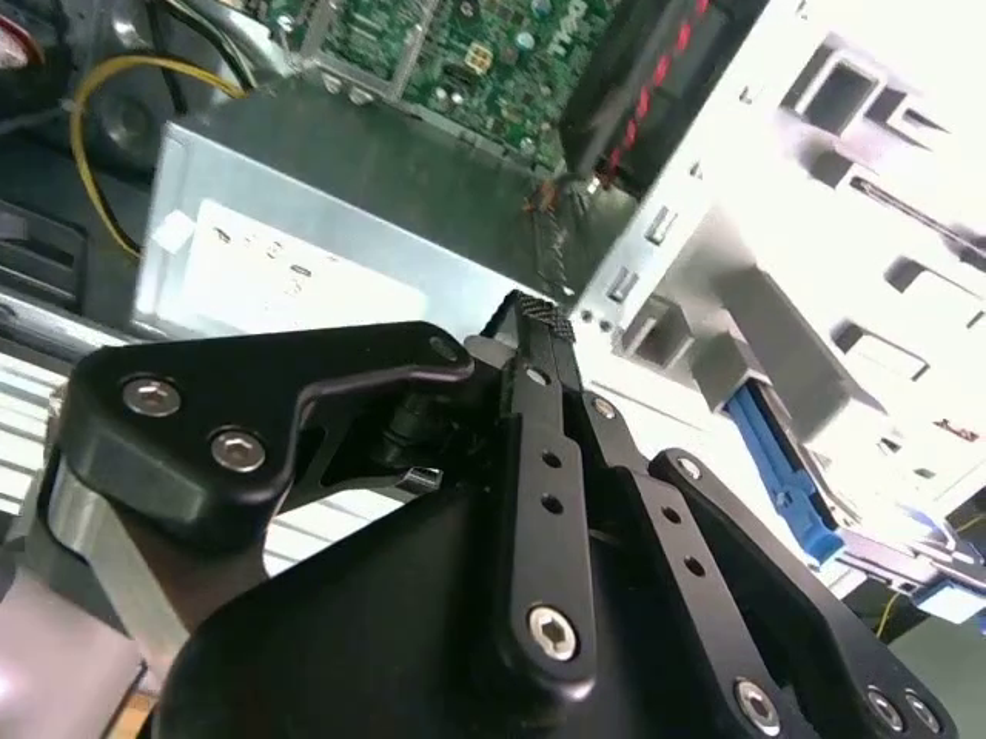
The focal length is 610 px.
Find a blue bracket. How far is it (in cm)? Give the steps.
Location: (789, 484)
Edges: (765, 484), (801, 466)
Apparent size = √((801 − 765)² + (484 − 466)²) = 40 px
Actual size ≈ 2.0 cm
Depth = focal length × actual size ÷ apparent size = 610 × 2.0 ÷ 40 = 30.5 cm
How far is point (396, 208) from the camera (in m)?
0.212
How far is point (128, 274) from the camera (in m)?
0.256
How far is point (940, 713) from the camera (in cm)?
7.9
